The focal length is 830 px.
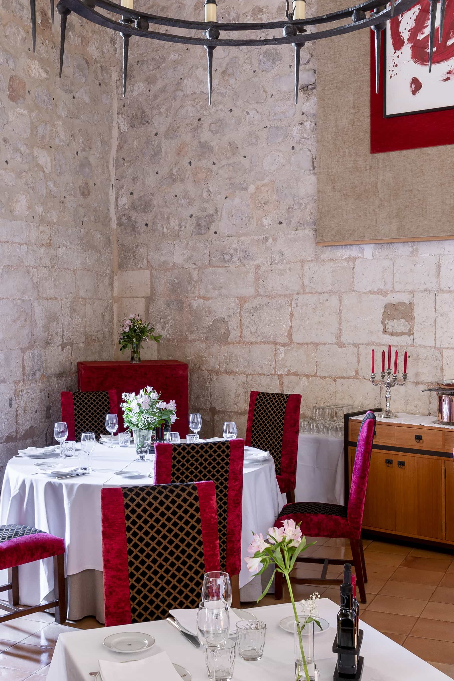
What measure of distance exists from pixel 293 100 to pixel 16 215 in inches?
95.1

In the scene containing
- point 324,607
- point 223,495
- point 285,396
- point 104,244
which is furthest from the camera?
point 104,244

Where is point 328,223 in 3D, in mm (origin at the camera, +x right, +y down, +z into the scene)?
(768, -892, 6358)

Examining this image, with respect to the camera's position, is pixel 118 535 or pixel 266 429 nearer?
pixel 118 535

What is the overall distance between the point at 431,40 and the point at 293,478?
117 inches

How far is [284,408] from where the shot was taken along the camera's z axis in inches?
208

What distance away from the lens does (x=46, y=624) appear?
4237mm

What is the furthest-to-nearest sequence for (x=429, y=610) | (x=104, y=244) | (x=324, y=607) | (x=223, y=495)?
(x=104, y=244) > (x=429, y=610) > (x=223, y=495) > (x=324, y=607)

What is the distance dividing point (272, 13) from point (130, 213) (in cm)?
213

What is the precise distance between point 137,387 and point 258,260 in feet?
4.72

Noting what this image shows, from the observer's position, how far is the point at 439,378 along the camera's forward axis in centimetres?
600

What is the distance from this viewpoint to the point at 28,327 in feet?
21.1

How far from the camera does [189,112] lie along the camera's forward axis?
23.5 ft

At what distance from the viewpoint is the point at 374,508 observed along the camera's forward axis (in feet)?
19.0

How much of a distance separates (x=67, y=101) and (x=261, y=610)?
540 centimetres

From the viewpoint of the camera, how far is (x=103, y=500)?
256cm

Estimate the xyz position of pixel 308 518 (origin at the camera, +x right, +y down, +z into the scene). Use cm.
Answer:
(42, 93, 442)

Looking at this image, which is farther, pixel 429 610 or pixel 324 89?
pixel 324 89

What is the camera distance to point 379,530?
5762 mm

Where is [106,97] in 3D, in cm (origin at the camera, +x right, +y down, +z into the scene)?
(-110, -222, 749)

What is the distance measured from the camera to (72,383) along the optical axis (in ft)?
23.0

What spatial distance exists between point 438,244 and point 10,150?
3236 mm

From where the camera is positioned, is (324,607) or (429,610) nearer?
(324,607)
